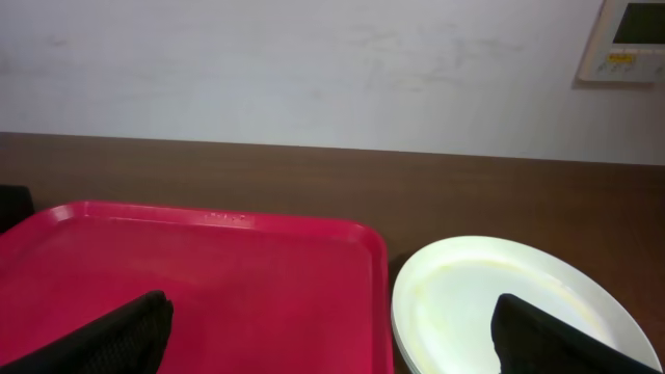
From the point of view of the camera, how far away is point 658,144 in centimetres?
56.8

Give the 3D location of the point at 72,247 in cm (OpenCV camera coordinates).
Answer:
(-28.2, 6.8, 36.6)

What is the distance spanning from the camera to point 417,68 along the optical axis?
1.795 ft

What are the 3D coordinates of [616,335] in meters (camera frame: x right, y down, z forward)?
(0.222, 0.116, 0.258)

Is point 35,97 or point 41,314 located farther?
point 35,97

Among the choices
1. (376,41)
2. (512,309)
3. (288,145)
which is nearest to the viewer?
(512,309)

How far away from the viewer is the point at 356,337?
0.28 metres

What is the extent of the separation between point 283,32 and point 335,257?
0.38m

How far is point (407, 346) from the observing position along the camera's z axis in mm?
246

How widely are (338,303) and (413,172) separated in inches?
11.65

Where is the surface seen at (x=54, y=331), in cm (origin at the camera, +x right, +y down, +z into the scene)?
(-22.7, 12.1, 27.5)

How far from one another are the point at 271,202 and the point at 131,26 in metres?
0.39

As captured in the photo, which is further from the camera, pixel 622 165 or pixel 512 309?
pixel 622 165

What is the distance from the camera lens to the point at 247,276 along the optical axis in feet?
1.09

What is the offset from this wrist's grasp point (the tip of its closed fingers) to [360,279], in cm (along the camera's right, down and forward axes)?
(3.0, 5.8, 23.7)

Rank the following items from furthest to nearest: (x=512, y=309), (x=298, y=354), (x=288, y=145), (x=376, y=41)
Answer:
(x=288, y=145)
(x=376, y=41)
(x=298, y=354)
(x=512, y=309)

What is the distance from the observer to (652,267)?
0.35 metres

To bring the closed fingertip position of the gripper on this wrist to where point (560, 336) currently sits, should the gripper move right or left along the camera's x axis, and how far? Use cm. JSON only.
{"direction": "right", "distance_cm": 4.7}

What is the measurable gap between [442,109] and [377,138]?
0.395 ft

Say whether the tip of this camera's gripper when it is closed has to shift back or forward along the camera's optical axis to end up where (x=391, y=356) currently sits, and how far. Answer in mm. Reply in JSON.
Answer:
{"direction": "forward", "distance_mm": 150}

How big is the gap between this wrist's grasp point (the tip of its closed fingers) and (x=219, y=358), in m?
0.21

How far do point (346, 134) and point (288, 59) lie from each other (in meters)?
0.16

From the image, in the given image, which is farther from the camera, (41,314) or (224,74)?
(224,74)

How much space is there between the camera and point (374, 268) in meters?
0.34

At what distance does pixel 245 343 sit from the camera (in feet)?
0.88

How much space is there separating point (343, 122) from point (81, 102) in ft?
1.63

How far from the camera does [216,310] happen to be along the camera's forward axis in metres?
0.30
